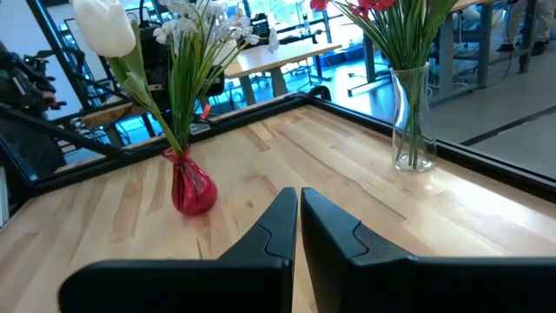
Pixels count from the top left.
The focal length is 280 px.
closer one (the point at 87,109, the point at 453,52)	the point at 87,109
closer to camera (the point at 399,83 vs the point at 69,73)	the point at 399,83
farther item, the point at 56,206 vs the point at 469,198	the point at 56,206
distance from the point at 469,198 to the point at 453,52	299.0 centimeters
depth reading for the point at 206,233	37.7 centimeters
